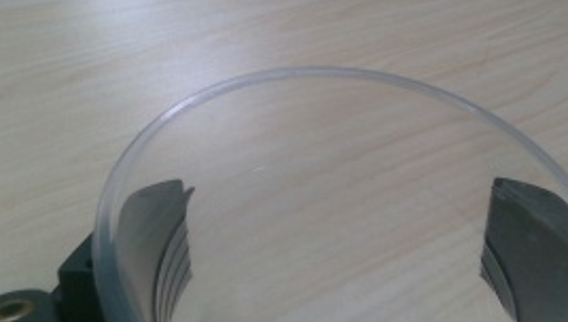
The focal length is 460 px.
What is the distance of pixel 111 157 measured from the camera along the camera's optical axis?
20.0cm

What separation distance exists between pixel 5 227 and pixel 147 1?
191mm

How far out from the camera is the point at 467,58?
289 mm

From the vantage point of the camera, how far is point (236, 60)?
0.265m

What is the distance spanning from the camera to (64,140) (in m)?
0.205

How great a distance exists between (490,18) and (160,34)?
0.764 ft

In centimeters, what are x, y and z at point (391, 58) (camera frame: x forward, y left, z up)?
(28.0, -6.5, 6.2)

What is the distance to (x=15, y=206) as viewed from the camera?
0.580 feet

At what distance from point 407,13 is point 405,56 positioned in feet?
0.195

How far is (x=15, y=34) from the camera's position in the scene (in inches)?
10.48

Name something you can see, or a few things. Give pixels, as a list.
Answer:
- single clear plastic cup [361, 253]

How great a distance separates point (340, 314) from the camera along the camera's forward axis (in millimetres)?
133

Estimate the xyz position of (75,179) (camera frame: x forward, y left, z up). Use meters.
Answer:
(0.189, 0.085, -0.008)

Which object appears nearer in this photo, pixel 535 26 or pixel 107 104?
pixel 107 104

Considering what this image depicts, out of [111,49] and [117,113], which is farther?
[111,49]

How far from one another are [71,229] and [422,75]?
0.203 meters

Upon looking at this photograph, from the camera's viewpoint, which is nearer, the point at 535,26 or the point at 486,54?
the point at 486,54

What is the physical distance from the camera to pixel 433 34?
308mm
